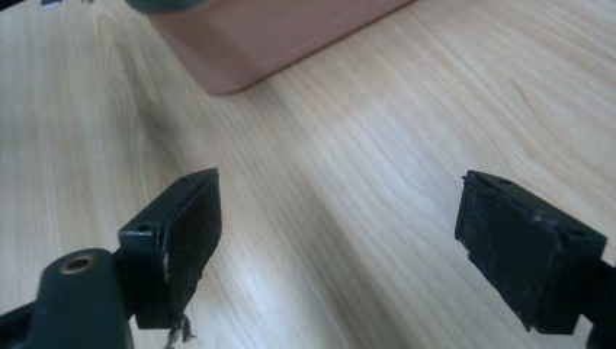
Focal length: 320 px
the spot at x=16, y=32 to the pinkish bin at x=268, y=35 depth separation:
11 cm
camera depth of the spot at x=586, y=112:
18 cm
the spot at x=112, y=80 range from camera:
26 cm
closest between the spot at x=507, y=182 and the spot at x=154, y=80:
The spot at x=507, y=182
